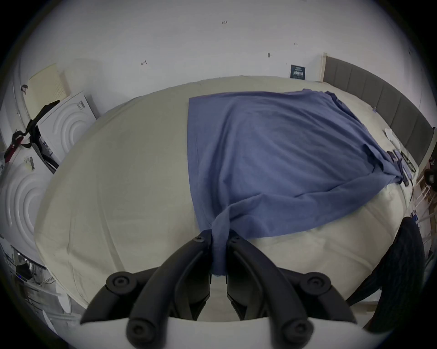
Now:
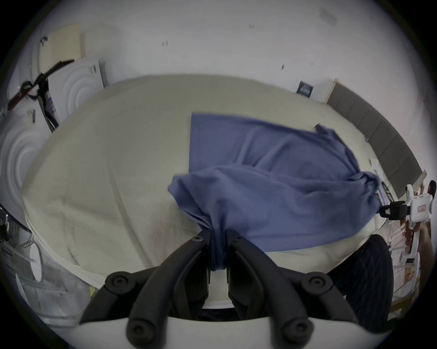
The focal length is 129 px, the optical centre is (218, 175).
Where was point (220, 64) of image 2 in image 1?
[204, 68]
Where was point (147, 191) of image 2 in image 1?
[137, 240]
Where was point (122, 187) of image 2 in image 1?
[113, 236]
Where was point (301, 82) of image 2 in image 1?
[292, 66]
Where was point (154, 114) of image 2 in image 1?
[139, 139]
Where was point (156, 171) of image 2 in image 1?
[144, 212]
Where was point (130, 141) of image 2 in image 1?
[116, 178]
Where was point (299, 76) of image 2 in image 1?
[288, 60]
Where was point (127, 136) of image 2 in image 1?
[113, 172]
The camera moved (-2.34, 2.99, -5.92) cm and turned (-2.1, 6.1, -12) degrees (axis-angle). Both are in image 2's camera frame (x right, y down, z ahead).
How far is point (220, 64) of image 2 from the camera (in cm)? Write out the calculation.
Same point in image 1: (204, 68)
Lens distortion: too large to triangulate
Depth by eye ≈ 77.7 cm
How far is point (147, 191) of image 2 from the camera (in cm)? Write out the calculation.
Same point in image 1: (137, 240)
Lens distortion: too large to triangulate
Depth by eye ≈ 18.5 cm
